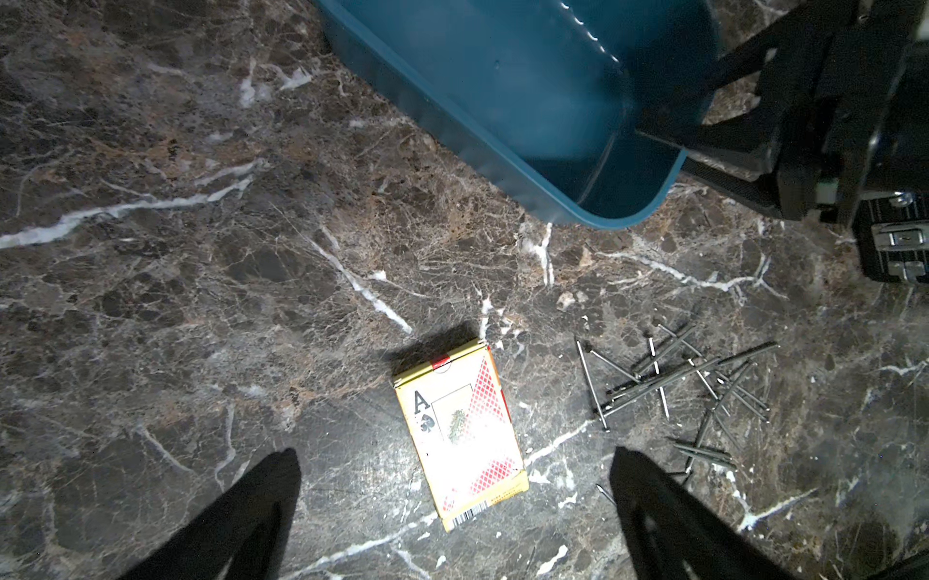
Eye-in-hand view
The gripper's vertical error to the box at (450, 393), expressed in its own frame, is 2.7 inches down.
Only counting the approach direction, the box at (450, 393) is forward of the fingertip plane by 3.8 inches.
